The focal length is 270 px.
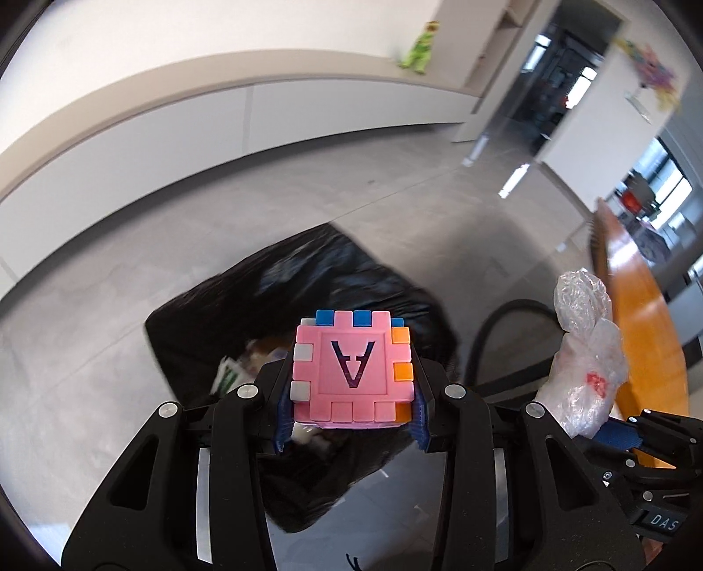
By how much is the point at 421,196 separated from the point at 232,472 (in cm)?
98.8

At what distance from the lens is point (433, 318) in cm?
35.3

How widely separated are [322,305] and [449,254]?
0.516 m

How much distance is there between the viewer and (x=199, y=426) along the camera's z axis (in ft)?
0.211

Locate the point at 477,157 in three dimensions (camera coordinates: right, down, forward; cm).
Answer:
(75.2, -74.9, 135.7)

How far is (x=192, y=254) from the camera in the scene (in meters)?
0.561

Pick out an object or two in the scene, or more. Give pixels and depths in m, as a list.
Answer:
- open black trash bag [317, 281]: 0.439 m
- grey tiled floor [396, 211]: 0.831 m
- long white wall ledge [246, 101]: 0.421 m

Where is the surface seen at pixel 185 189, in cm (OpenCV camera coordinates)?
(-48.5, -27.2, 64.7)

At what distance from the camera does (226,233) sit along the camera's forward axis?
24.33 inches

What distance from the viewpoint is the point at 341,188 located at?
32.12 inches

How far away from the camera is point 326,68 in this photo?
50.7cm

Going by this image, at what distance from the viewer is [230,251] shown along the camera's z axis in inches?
23.45

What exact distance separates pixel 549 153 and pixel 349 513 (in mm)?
2912

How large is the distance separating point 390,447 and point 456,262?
2.111ft

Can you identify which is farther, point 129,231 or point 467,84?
point 467,84

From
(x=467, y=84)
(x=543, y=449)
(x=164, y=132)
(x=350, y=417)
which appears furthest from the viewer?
(x=467, y=84)

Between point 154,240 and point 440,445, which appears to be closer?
point 440,445

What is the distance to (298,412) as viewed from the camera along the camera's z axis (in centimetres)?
8.5
